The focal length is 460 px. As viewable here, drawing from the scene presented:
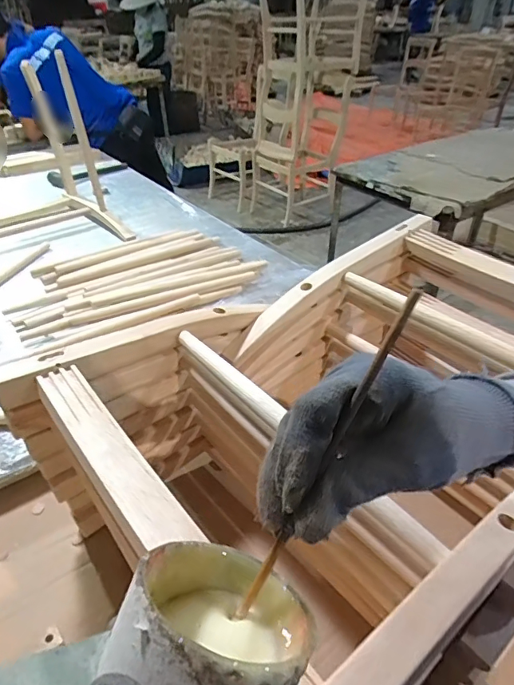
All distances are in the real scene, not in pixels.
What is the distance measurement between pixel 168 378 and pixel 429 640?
1.461 ft

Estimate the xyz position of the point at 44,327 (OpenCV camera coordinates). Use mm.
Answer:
(-455, -32, 986)

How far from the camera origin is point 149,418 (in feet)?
2.187

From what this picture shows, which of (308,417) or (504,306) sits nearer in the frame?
(308,417)

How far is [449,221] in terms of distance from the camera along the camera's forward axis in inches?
63.80

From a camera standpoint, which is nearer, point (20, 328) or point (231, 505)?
point (231, 505)

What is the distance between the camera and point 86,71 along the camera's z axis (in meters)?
2.350

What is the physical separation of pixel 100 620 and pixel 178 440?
0.859 ft

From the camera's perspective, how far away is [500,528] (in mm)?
390

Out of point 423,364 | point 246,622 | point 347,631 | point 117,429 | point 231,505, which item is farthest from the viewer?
point 423,364

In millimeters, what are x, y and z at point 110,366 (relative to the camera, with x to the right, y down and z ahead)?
(-180, 29, 565)

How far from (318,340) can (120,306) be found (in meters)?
0.479

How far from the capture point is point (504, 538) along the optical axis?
38.4cm

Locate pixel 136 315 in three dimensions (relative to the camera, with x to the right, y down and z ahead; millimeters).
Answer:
(-264, -59, 1011)

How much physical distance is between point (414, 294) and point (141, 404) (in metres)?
0.530

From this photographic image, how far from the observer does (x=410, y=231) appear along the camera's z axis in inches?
31.44

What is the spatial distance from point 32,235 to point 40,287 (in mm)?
422

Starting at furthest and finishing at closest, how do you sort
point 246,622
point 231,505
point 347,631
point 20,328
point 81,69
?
1. point 81,69
2. point 20,328
3. point 231,505
4. point 347,631
5. point 246,622

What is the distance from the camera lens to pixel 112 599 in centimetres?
60.8

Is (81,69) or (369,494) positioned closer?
(369,494)

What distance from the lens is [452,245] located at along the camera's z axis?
0.748 meters

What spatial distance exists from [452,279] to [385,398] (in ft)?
2.076

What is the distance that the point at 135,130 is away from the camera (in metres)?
2.496
